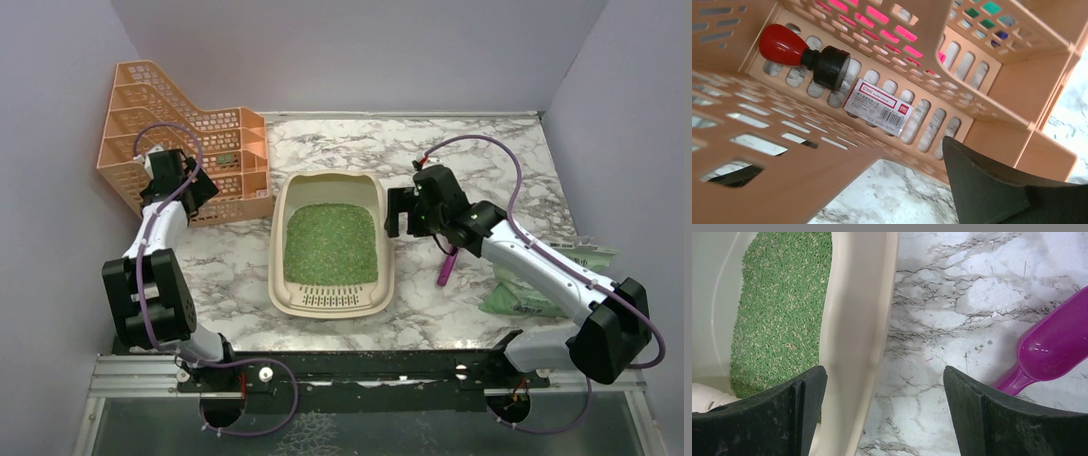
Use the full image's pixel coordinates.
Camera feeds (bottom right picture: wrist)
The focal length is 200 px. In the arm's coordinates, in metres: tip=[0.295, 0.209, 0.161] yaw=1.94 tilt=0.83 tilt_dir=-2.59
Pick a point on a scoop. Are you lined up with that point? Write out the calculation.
Scoop: at (1051, 349)
Where the gripper would land, going straight down: (908, 352)
Gap right in the image ≈ 0.167 m
Gap up in the image ≈ 0.007 m
Image right, in the arm's axes = (cos(yaw), sin(yaw)) = (cos(1.94), sin(1.94)) = (-0.361, 0.933)
Image up, in the arm's axes = (-sin(yaw), cos(yaw)) = (-0.933, -0.361)
Move = gap right × image right + gap up × image up = 0.167 × (-0.361, 0.933) + 0.007 × (-0.933, -0.361) = (-0.067, 0.153) m
Goal = tip + move = (0.295, 0.209) + (-0.067, 0.153) = (0.228, 0.362) m
Distance to move = √((-0.067)² + 0.153²) = 0.167 m
Lined up (within 0.02 m)? 0.167 ≥ 0.02, so no
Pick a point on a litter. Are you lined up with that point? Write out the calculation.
Litter: at (781, 302)
Where the gripper would land, going straight down: (908, 352)
Gap right in the image ≈ -0.192 m
Gap up in the image ≈ 0.077 m
Image right, in the arm's axes = (cos(yaw), sin(yaw)) = (cos(1.94), sin(1.94)) = (-0.361, 0.933)
Image up, in the arm's axes = (-sin(yaw), cos(yaw)) = (-0.933, -0.361)
Move = gap right × image right + gap up × image up = -0.192 × (-0.361, 0.933) + 0.077 × (-0.933, -0.361) = (-0.003, -0.207) m
Goal = tip + move = (0.295, 0.209) + (-0.003, -0.207) = (0.292, 0.002) m
Distance to move = √((-0.003)² + (-0.207)²) = 0.207 m
Lined up (within 0.02 m)? 0.207 ≥ 0.02, so no
